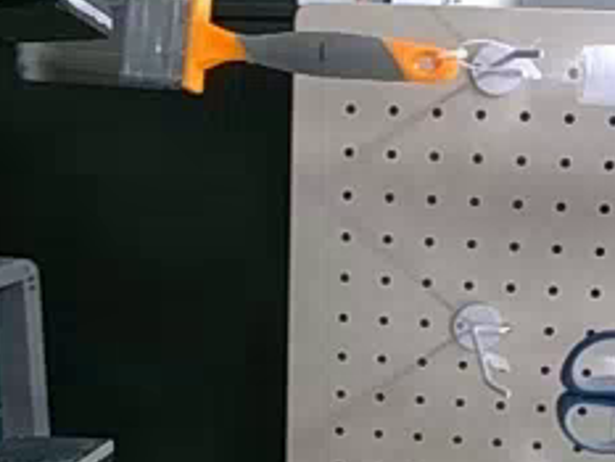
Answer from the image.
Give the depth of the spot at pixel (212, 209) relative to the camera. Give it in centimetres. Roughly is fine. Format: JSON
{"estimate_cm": 43}
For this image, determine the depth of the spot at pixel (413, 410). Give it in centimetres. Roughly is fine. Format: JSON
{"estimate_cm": 41}
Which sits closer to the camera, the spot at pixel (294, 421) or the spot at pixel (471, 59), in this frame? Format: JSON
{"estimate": "spot at pixel (471, 59)"}
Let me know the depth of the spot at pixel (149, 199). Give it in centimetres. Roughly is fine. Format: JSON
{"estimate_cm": 44}
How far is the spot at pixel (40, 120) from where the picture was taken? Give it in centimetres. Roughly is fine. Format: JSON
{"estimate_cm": 44}
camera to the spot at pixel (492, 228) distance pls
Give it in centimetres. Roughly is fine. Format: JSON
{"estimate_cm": 38}
